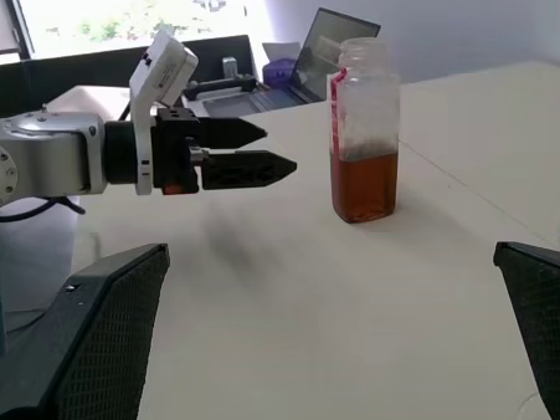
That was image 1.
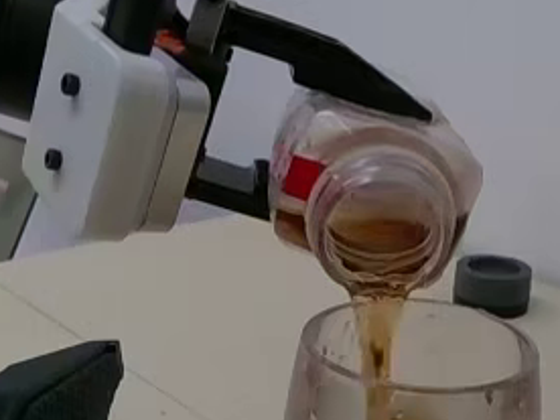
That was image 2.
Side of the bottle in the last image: right.
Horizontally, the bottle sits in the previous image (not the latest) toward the right.
